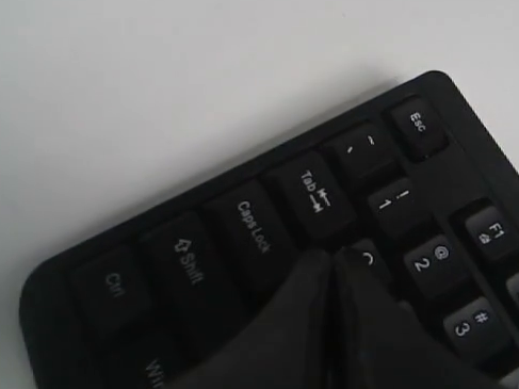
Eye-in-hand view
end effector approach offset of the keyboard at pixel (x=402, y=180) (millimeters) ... 39
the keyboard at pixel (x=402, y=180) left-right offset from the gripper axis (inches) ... right 0.8
